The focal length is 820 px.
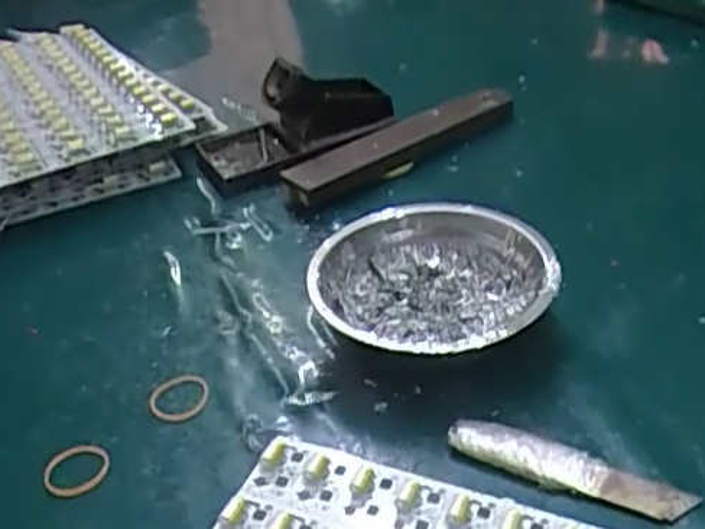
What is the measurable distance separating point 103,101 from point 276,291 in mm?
307

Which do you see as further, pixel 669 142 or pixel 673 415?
pixel 669 142

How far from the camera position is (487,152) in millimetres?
594

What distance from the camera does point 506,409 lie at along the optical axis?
39.7 centimetres

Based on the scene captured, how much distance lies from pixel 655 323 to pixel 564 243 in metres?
0.08

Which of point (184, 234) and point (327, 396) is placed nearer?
point (327, 396)

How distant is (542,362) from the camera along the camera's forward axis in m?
0.42

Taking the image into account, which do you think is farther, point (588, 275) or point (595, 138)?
point (595, 138)

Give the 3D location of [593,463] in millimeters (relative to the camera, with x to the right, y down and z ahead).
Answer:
(105, 87, 360)

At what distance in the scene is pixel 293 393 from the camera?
41.9cm

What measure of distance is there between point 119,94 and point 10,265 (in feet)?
0.59

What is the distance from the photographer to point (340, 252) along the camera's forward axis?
457 mm

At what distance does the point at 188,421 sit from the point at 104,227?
220 millimetres

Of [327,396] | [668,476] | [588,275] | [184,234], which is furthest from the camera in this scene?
[184,234]

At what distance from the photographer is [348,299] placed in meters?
0.45

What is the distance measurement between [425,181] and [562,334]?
17.7 cm

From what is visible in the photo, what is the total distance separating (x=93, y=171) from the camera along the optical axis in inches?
23.61

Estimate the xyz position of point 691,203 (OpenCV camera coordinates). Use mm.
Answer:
(214, -39, 519)

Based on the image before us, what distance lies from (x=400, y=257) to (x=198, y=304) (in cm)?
12.5

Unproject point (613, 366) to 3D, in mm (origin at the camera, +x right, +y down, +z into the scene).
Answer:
(131, 51, 414)

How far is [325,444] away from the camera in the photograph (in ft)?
1.28

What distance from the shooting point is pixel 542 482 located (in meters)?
0.36

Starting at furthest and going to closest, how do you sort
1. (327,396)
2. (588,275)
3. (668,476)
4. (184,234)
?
1. (184,234)
2. (588,275)
3. (327,396)
4. (668,476)
